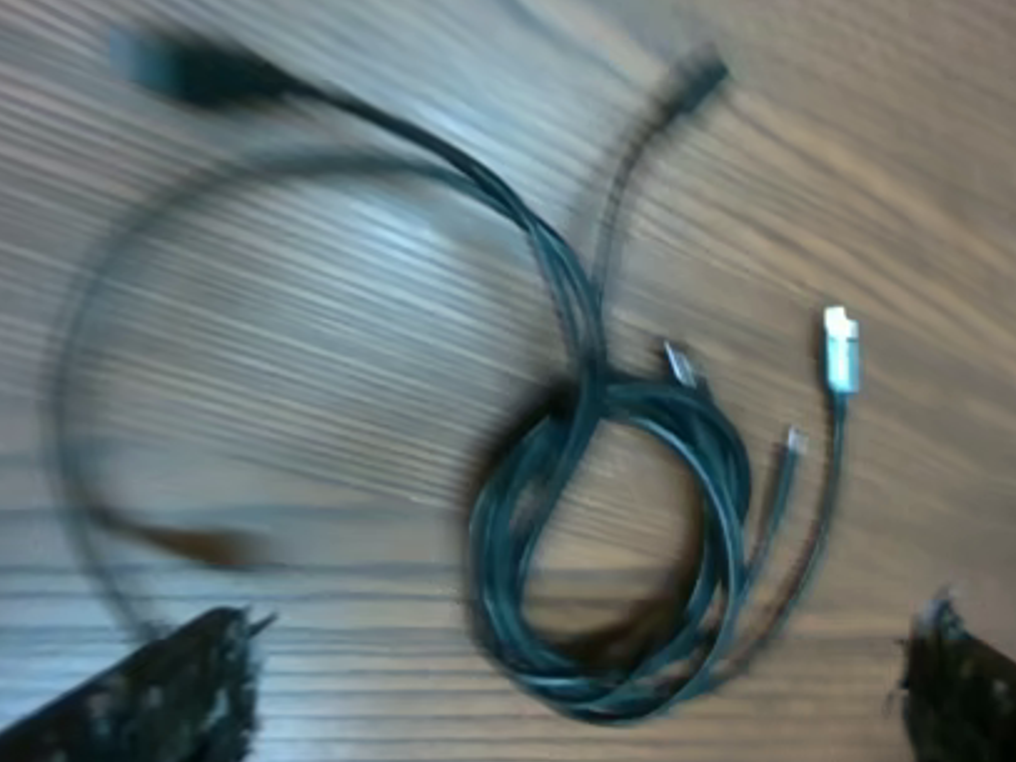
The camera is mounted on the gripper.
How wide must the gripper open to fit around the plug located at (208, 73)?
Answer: 0.018 metres
